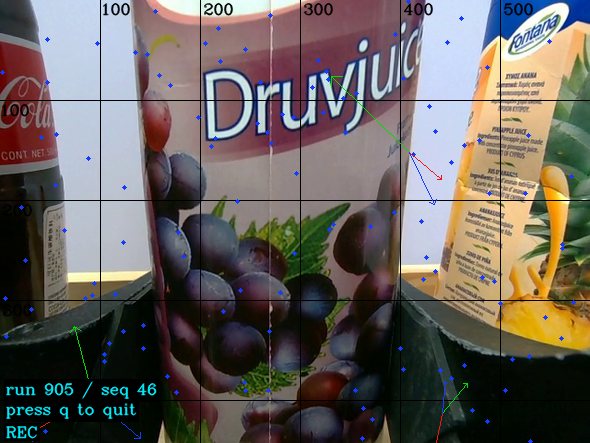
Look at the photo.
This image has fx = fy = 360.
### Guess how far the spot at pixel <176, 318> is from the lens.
~3.3 in

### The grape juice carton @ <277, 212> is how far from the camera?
~2.8 in

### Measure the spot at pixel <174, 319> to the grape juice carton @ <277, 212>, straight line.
~1.4 in

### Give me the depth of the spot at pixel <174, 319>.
~3.3 in

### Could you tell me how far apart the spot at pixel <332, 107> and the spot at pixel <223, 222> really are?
~1.2 in

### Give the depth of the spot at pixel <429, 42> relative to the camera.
~13.1 in

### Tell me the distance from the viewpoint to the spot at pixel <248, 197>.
~2.7 in

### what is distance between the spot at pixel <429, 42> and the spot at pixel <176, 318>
~13.8 in

